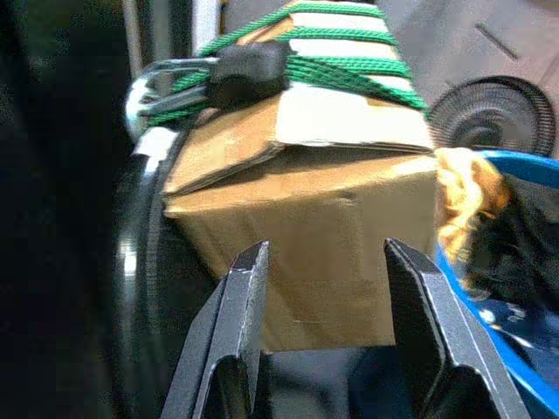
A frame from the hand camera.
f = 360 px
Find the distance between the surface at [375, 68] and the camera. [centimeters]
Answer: 18.9
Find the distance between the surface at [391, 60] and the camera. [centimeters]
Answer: 20.0
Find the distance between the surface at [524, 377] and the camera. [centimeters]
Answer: 20.8
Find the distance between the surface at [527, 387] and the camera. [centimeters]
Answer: 20.5
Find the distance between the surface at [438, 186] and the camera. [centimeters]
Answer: 14.9
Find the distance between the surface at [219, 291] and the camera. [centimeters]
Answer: 8.5
